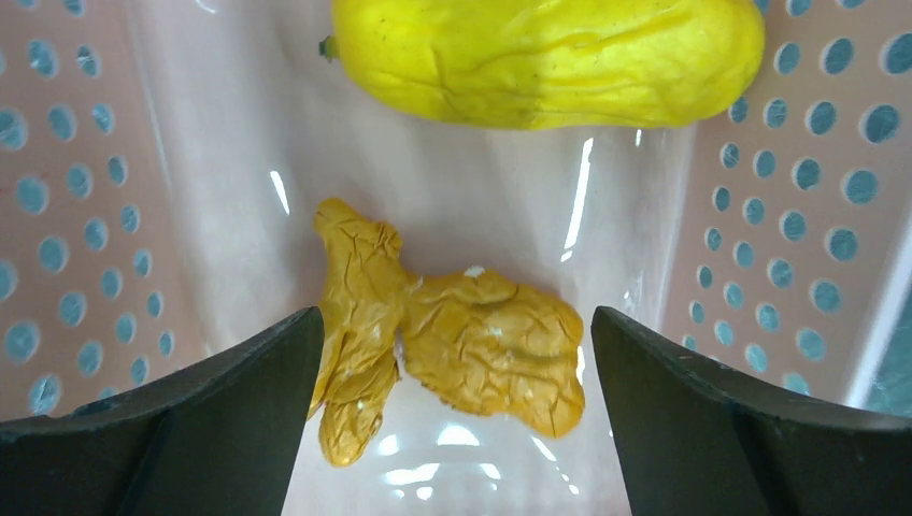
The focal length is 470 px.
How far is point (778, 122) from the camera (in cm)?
13.4
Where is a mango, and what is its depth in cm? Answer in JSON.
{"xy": [539, 55], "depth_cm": 11.5}
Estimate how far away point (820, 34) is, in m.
0.120
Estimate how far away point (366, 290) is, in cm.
16.3
